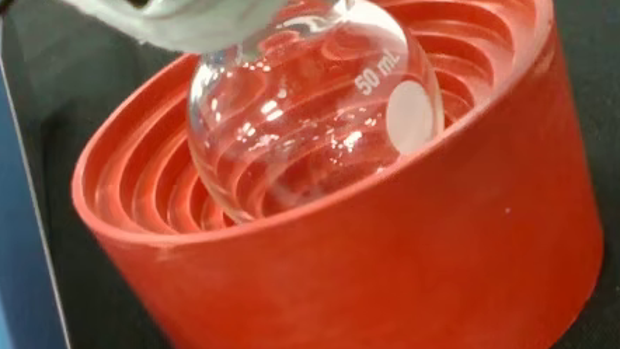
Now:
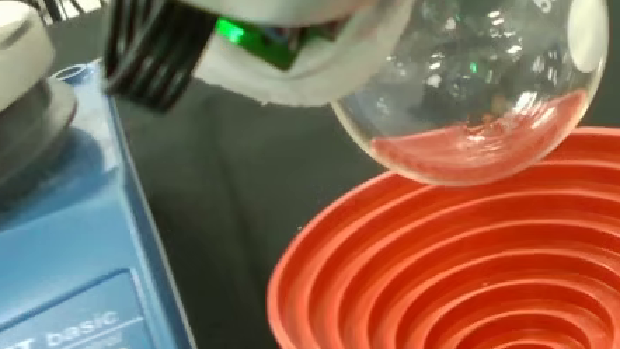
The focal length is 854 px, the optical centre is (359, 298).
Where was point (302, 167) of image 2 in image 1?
hidden
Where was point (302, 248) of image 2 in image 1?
[126, 115]
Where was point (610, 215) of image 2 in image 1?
[440, 51]
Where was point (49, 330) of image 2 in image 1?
out of view
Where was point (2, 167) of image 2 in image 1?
out of view
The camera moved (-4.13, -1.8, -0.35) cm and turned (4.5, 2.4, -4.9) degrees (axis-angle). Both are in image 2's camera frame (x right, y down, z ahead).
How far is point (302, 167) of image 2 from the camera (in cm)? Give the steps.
Match in image 1: hidden, so can't triangulate
Estimated depth ≈ 33.4 cm
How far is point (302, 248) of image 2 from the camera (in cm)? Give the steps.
Match in image 1: (126, 115)
Lens distortion: small
With the camera's turn undone = (126, 115) rotated by (-4.5, -2.4, 4.9) degrees = (105, 162)
Shift in x = 105 - 302 = -197 px
Pixels from centre = 105 - 359 = -254 px
Depth = (focal length × move right - pixels from centre × move ahead) / shift = (854 × (-4.13) - (-254) × (-0.35)) / (-197) = (-3527.02 - 88.9) / (-197) = -3615.92 / (-197) = 18.4 cm
